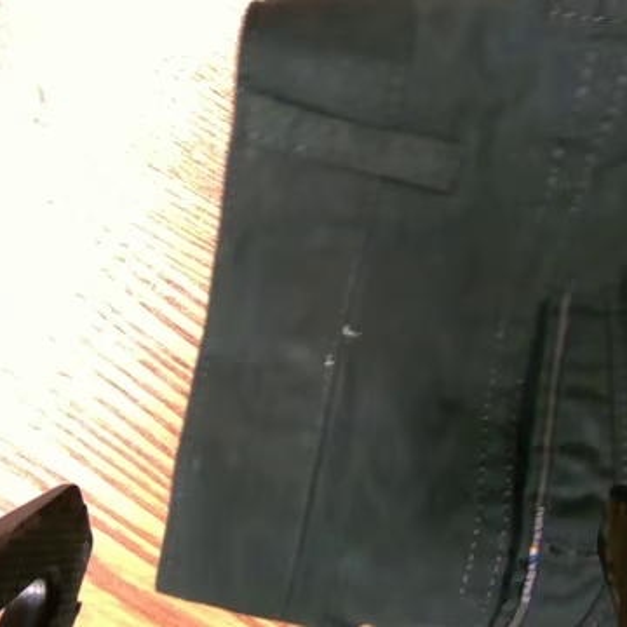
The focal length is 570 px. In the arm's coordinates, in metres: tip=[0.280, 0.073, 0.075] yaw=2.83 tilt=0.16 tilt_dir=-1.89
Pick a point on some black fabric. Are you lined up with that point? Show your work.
Black fabric: at (559, 302)
Going straight down, the gripper lands at: (346, 339)
Offset right in the picture: about 0.067 m
Offset up in the picture: about 0.012 m
Picture right, in the arm's axes = (cos(yaw), sin(yaw)) = (cos(2.83), sin(2.83)) = (-0.952, 0.307)
Picture up, in the arm's axes = (-sin(yaw), cos(yaw)) = (-0.307, -0.952)
Move = offset right * picture right + offset up * picture up = 0.067 * (-0.952, 0.307) + 0.012 * (-0.307, -0.952) = (-0.067, 0.009) m
New position = tip + move = (0.280, 0.073) + (-0.067, 0.009) = (0.213, 0.082) m
Length of the move = sqrt((-0.067)^2 + 0.009^2) = 0.068 m
Lined up (within 0.02 m)? 0.068 >= 0.02, so no
